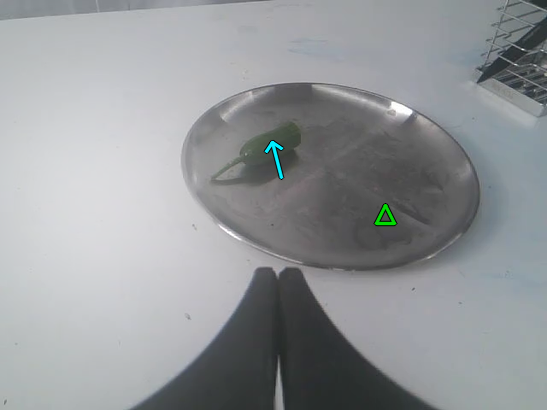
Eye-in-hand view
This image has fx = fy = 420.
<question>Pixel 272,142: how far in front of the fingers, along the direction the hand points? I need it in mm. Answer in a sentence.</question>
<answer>Pixel 272,142 lies ahead of the gripper tips, along the gripper axis, by 255 millimetres.</answer>
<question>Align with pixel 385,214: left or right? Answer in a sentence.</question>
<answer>From the hand's current position, pixel 385,214 is to the right.</answer>
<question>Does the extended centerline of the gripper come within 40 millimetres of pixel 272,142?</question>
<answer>yes</answer>
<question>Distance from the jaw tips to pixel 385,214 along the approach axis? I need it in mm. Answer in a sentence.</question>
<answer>Projected onto the approach axis, the distance from the fingertips to pixel 385,214 comes to 204 millimetres.</answer>
